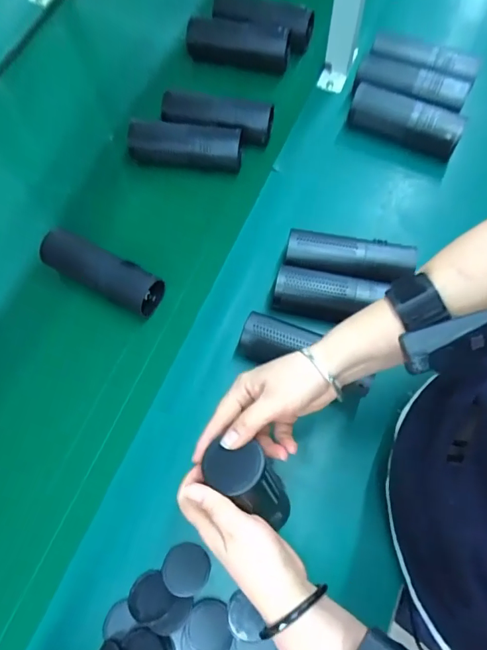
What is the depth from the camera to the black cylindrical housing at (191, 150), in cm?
63.9
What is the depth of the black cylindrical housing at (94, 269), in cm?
57.1
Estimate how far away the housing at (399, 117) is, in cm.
63.6
